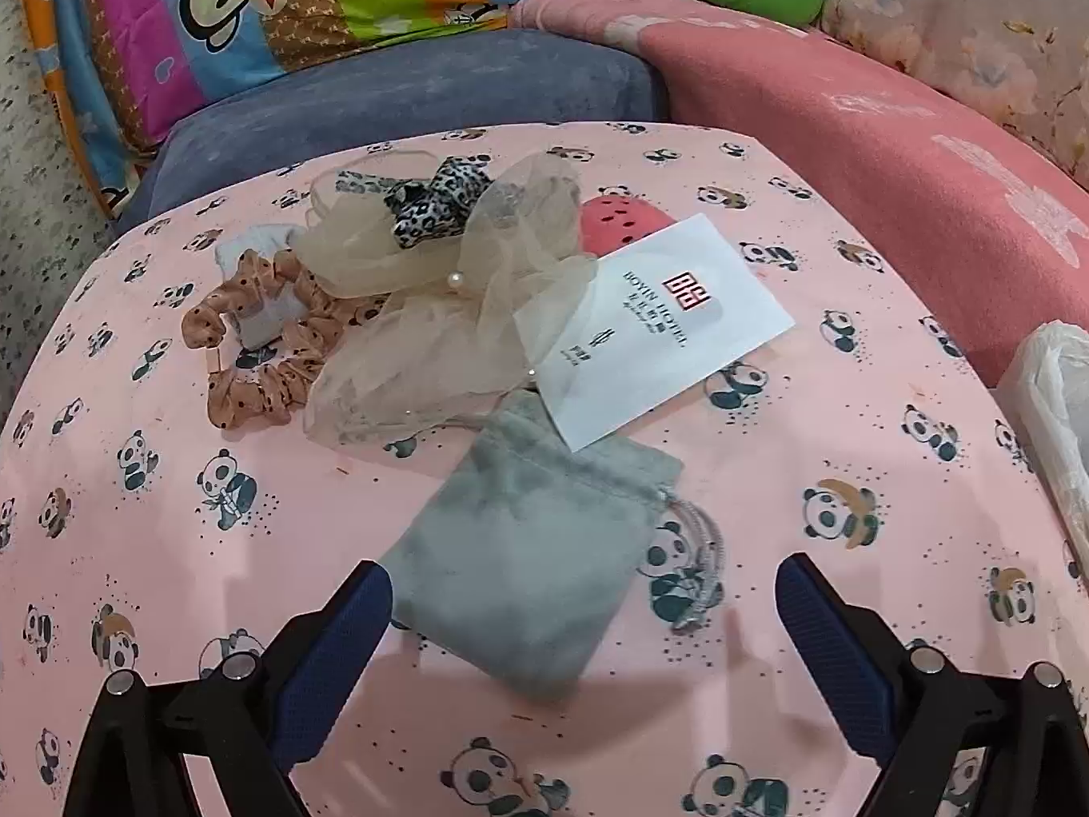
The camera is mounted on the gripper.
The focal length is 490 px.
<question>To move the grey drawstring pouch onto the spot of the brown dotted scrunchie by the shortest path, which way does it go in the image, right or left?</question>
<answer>left</answer>
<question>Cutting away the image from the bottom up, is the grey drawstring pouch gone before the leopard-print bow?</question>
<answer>yes</answer>
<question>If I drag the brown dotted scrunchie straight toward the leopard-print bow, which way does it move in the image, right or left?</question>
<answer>right</answer>
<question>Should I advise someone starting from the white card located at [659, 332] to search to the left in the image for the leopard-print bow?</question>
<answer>yes</answer>
